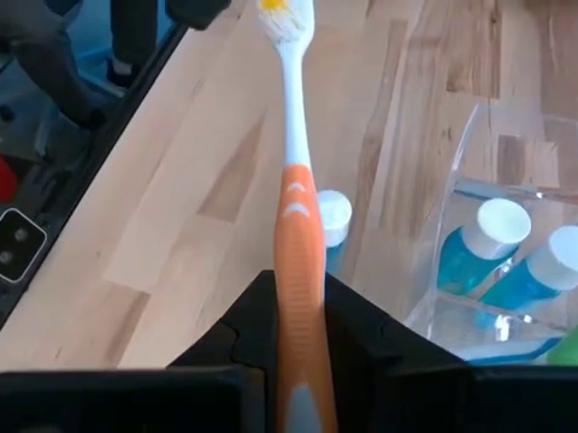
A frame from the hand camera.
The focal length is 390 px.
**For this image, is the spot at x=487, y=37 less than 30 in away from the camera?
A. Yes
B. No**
A. Yes

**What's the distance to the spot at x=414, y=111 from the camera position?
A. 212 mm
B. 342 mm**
B. 342 mm

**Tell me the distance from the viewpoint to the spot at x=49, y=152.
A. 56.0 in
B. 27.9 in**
A. 56.0 in

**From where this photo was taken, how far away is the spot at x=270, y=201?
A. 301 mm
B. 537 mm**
A. 301 mm

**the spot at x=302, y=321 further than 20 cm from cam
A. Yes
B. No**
B. No

